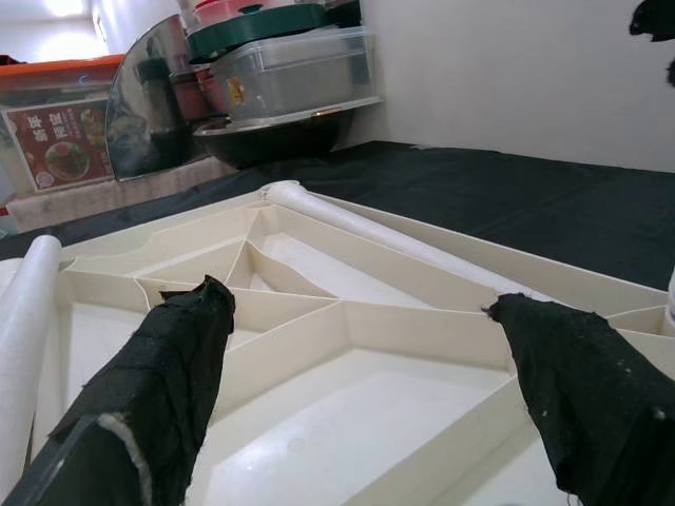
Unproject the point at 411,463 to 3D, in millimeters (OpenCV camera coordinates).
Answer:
(28, 83, 168)

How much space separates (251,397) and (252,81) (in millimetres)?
739

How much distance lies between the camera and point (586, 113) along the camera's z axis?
592mm

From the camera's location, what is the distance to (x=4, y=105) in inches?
37.65

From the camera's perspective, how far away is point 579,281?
266mm

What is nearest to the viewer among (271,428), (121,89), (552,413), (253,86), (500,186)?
(552,413)

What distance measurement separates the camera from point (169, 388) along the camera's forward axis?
6.8cm

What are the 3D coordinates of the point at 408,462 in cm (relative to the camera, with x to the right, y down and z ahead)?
(2.6, 8.2, 16.8)

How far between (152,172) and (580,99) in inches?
37.80

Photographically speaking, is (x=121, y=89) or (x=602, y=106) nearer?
(x=602, y=106)

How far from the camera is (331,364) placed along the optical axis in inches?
10.96

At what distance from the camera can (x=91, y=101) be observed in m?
1.02

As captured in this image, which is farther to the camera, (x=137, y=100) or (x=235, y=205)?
(x=137, y=100)

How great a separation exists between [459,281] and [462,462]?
140mm

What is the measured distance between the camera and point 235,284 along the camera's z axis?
36.1cm

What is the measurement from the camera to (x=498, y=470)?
17.5 cm

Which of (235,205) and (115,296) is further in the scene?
(235,205)

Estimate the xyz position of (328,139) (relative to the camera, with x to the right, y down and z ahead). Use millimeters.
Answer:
(-29, -246, 929)

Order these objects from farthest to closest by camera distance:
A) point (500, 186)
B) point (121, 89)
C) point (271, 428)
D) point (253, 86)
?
point (121, 89)
point (253, 86)
point (500, 186)
point (271, 428)

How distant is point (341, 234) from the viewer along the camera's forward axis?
0.41m

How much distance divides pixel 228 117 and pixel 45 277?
2.592 ft

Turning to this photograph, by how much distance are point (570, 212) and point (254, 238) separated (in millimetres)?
335

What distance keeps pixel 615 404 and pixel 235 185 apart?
745 millimetres
